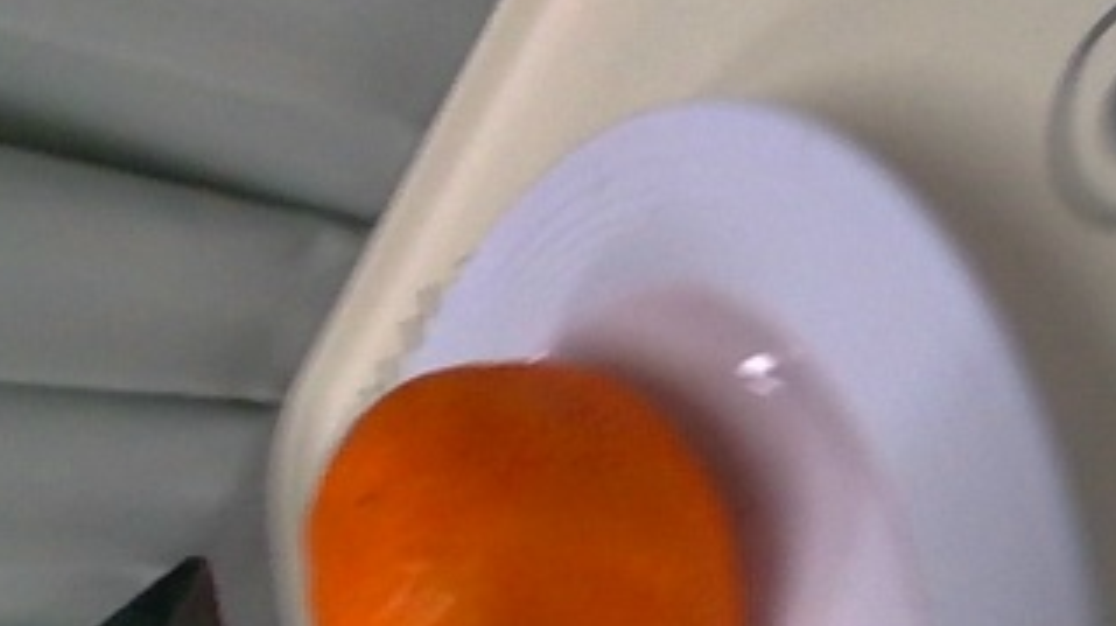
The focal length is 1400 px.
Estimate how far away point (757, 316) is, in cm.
22.4
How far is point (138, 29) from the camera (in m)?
0.363
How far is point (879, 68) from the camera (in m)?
0.240
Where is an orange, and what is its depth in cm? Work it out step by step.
Position in the image: (519, 536)
Edge pixels: (312, 617), (739, 567)
Size in pixels = sqrt((739 - 312)^2 + (617 - 567)^2) = 430 px
Physical size: about 6.7 cm
Depth = focal length * physical size / size in pixels = 1400 * 6.7 / 430 = 21.8 cm
